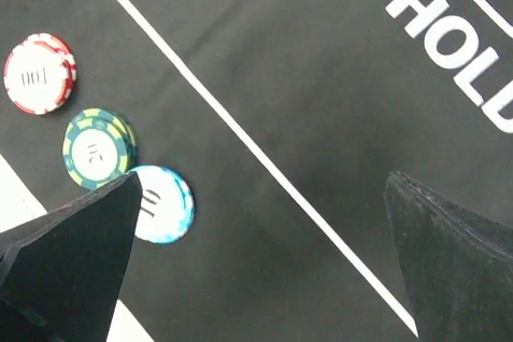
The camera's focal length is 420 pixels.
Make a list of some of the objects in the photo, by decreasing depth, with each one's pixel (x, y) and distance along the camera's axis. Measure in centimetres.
red poker chip: [39, 80], 23.1 cm
green poker chip: [96, 152], 22.8 cm
blue poker chip: [167, 212], 22.5 cm

